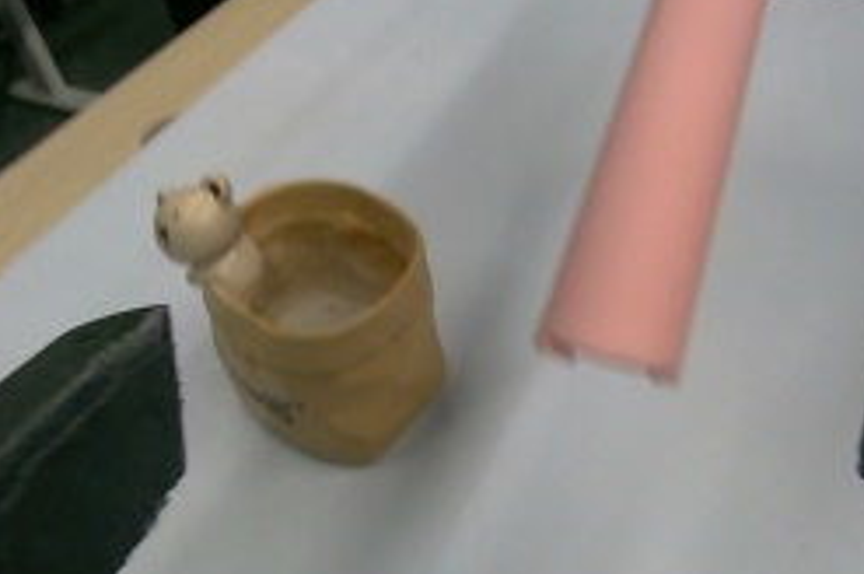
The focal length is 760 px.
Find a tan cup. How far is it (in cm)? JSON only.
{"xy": [327, 334], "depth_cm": 22.5}
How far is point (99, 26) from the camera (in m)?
2.03
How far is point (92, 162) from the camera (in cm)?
46.3
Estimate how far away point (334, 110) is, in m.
0.44
